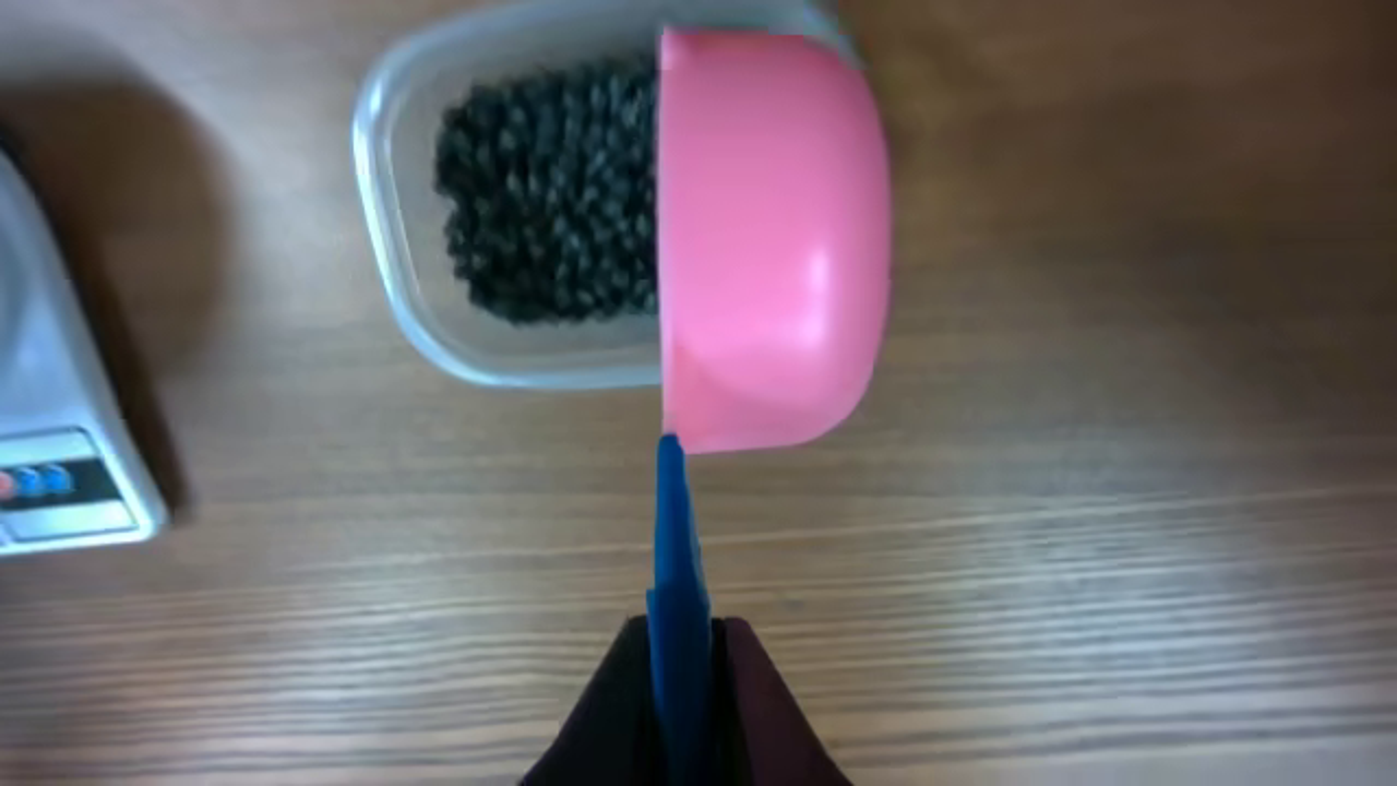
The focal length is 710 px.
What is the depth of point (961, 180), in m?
0.282
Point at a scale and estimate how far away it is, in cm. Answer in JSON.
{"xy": [79, 494], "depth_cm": 32.6}
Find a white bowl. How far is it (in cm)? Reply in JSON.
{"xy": [492, 44], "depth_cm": 21.6}
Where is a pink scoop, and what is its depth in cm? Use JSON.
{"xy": [773, 149], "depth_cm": 15.1}
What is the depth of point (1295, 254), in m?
0.282
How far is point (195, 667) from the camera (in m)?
0.377
